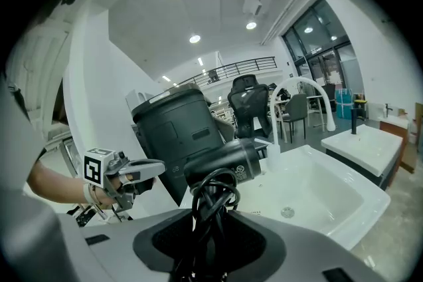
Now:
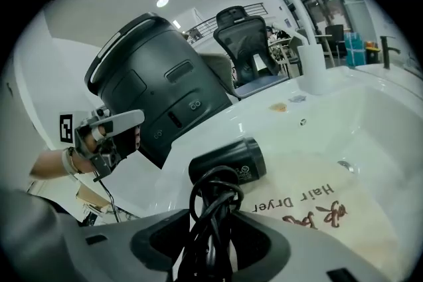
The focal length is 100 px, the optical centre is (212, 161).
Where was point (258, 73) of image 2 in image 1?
[254, 132]
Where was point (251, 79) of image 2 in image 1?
[248, 135]
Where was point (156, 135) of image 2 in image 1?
[174, 169]
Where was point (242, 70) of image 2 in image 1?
[242, 127]
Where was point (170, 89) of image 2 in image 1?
[192, 144]
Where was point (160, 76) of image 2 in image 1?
[188, 133]
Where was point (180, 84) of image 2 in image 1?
[199, 143]
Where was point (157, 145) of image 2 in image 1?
[172, 176]
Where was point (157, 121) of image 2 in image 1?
[178, 161]
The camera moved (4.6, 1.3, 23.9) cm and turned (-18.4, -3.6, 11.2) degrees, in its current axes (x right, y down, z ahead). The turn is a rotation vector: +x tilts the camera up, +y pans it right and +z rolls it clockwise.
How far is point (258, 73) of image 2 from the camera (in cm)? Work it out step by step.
In image 1: (254, 132)
Lens distortion: too large to triangulate
Estimated depth ≈ 72.2 cm
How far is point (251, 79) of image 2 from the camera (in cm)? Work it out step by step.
In image 1: (248, 135)
Lens distortion: too large to triangulate
Estimated depth ≈ 80.5 cm
